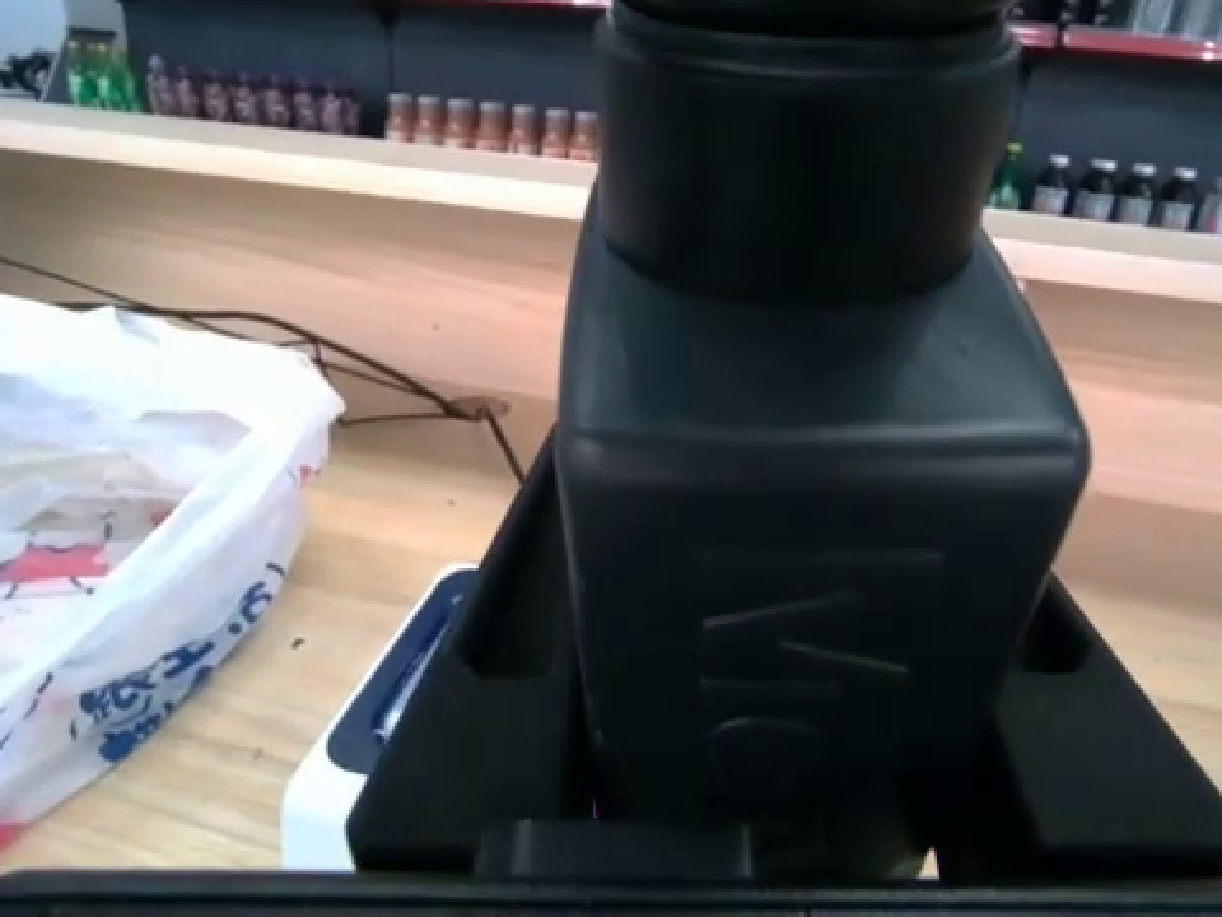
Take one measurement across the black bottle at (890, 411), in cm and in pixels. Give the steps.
Real span ≈ 3.6 cm
Opposite edges: (558, 411), (1075, 411)
Span in the image = 1075 - 558 = 517 px
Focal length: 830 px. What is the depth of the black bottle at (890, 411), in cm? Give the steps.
Depth = focal length · real span / span in the image = 830 · 3.6 / 517 = 5.8 cm
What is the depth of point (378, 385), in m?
0.612
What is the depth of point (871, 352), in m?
0.060
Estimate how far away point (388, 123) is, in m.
1.677
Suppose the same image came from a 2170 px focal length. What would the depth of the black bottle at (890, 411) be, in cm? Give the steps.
Depth = focal length · real span / span in the image = 2170 · 3.6 / 517 = 15.1 cm
